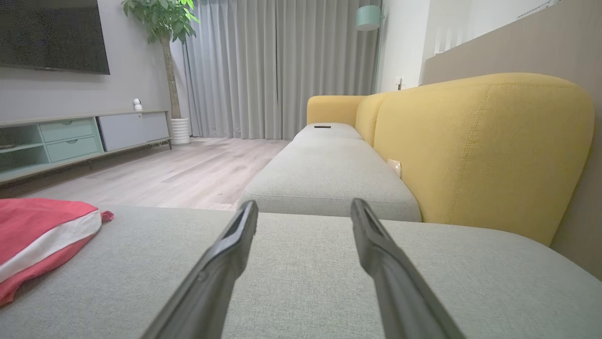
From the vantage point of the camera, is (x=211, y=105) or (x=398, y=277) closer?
(x=398, y=277)

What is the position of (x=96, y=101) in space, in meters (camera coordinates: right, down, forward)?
(-2.110, -0.891, 2.317)

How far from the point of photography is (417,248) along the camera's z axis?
0.367 meters

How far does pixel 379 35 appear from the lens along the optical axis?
3195 millimetres

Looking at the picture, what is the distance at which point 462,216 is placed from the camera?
1.908 feet

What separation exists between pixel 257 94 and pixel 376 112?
8.447ft

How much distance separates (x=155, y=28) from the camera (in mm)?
2742

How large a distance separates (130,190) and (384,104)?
181.2 cm

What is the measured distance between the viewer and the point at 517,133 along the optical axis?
1.619ft

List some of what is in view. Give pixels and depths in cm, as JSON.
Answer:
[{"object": "TV cabinet", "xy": [70, 141], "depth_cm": 178.2}]

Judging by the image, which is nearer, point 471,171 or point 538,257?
point 538,257

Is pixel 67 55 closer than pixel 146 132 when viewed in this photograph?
Yes

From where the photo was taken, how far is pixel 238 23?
336.9 cm

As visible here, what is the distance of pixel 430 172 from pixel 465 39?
4.755 feet

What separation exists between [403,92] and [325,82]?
2594 millimetres

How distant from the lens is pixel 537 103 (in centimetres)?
47.5

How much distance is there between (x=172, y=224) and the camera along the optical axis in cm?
43.5

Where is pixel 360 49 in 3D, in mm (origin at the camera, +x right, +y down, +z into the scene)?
(852, -1991, 3302)
